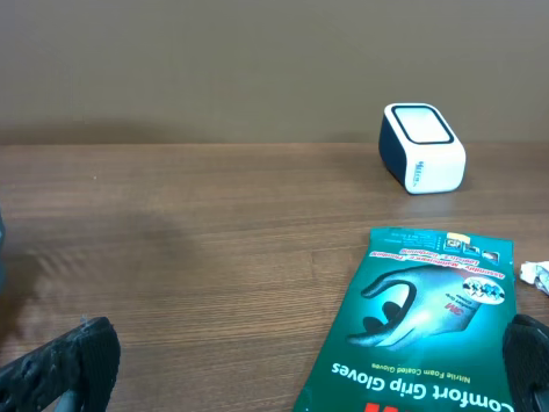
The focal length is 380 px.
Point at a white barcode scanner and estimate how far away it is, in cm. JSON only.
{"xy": [421, 150], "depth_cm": 48.6}
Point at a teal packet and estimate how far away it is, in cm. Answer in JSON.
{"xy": [411, 358], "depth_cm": 26.4}
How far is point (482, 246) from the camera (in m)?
0.36
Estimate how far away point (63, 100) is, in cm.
54.0
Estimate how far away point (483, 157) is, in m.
0.63
